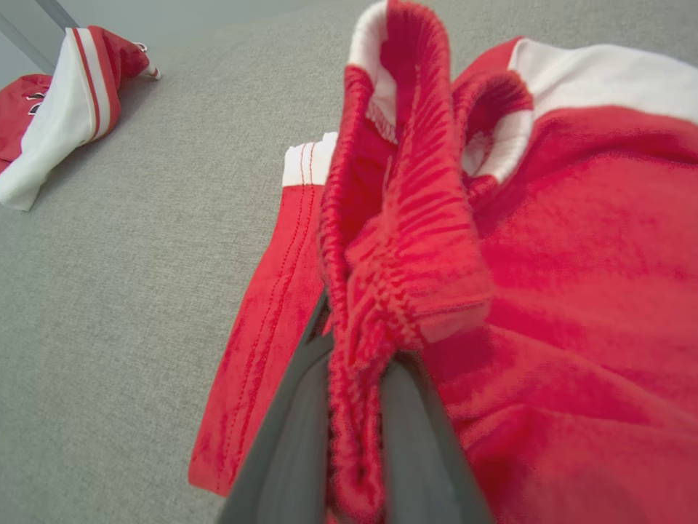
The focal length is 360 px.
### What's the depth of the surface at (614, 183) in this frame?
12.5cm

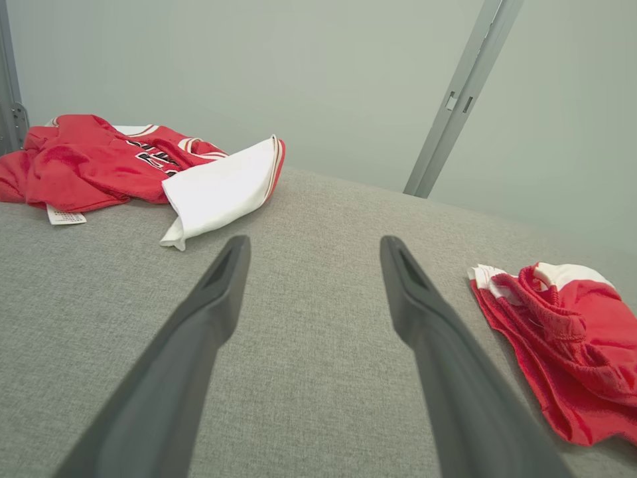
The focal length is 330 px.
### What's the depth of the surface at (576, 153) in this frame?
72.7cm

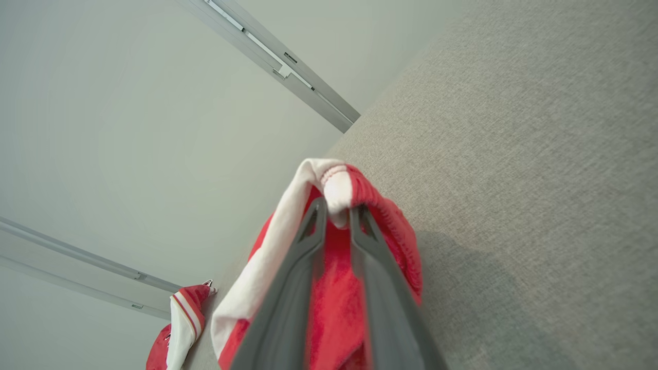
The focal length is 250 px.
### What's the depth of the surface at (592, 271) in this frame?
10.3cm

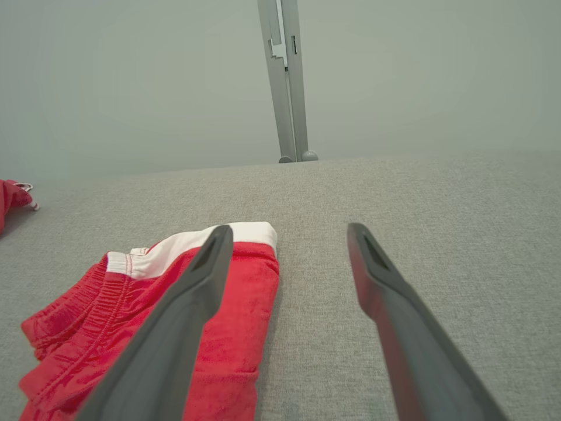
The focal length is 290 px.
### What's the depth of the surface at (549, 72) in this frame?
50.7cm

